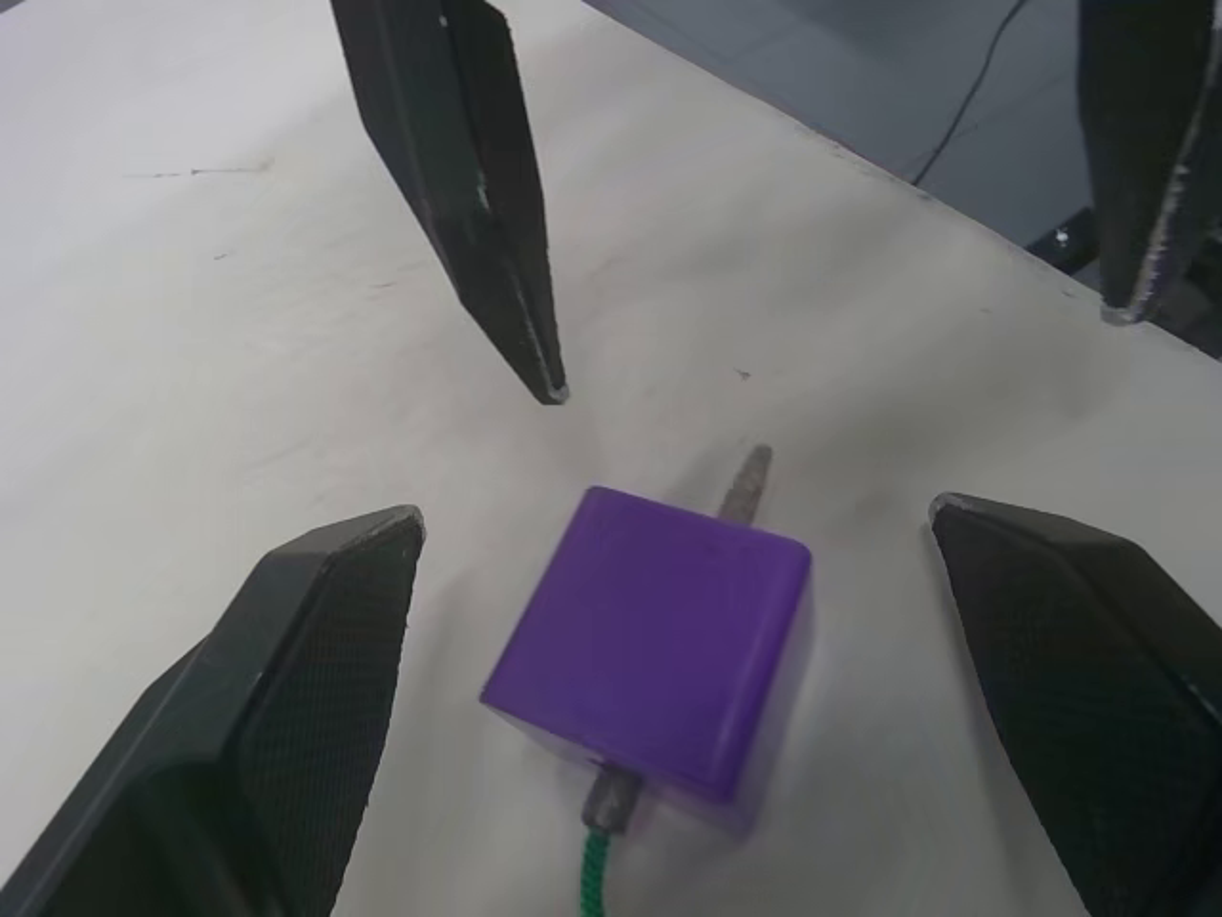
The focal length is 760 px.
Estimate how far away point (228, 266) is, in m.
0.192
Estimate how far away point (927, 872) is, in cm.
8.5
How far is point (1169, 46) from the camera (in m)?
0.077
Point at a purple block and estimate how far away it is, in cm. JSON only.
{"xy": [659, 652], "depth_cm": 8.1}
